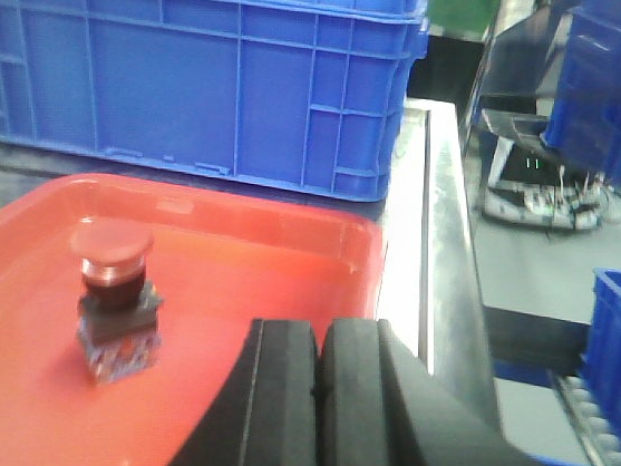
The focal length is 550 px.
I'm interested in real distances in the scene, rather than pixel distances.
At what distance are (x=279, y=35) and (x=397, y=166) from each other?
0.684 feet

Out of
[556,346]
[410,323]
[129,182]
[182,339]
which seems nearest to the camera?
[182,339]

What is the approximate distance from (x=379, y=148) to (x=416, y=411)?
0.421 meters

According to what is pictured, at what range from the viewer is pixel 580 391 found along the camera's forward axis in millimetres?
811

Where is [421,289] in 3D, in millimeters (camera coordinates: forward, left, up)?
(379, -77, -39)

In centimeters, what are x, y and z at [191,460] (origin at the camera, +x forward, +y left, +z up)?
(7.3, 1.5, -3.0)

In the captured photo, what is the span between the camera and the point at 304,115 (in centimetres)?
48.1

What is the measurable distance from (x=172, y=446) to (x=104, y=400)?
4.5 centimetres

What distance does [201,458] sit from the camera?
74mm

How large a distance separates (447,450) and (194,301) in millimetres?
296

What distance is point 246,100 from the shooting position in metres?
0.486

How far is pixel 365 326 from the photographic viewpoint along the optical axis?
0.112m

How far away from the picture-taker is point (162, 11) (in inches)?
18.29

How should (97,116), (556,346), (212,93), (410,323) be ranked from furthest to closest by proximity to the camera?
(556,346) → (97,116) → (212,93) → (410,323)

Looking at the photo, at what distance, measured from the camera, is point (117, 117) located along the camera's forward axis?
521 millimetres

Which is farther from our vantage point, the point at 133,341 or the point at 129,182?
the point at 129,182

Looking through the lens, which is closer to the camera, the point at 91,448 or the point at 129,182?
the point at 91,448

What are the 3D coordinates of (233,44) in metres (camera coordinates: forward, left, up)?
(0.466, 0.065, 0.161)

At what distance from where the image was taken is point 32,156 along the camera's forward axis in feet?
1.790

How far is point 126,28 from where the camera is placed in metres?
0.478

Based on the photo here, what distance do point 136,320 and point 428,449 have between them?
229 mm

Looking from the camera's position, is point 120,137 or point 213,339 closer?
point 213,339

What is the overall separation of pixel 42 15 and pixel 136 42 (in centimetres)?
8.8
